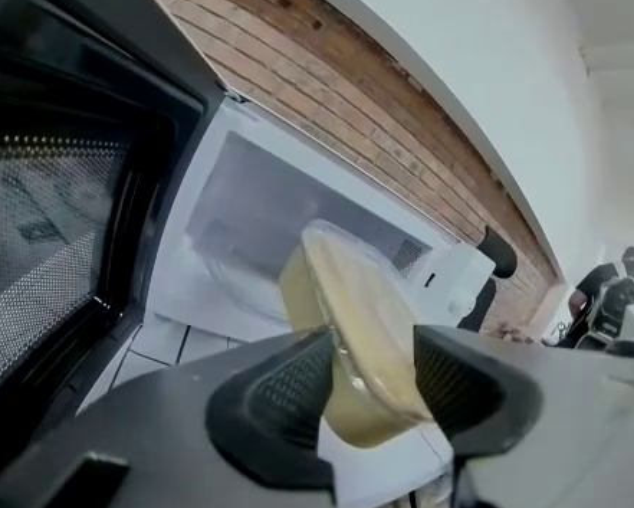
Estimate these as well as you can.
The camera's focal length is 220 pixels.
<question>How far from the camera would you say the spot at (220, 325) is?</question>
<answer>25.3 centimetres</answer>
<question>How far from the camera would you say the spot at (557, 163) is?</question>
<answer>68.5 centimetres</answer>
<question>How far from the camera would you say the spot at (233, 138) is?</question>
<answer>18.1 centimetres</answer>
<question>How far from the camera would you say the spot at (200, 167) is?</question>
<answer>18.2 centimetres</answer>
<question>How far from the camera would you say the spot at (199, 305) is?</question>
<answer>23.8 centimetres</answer>
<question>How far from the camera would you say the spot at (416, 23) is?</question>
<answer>35.3 centimetres</answer>
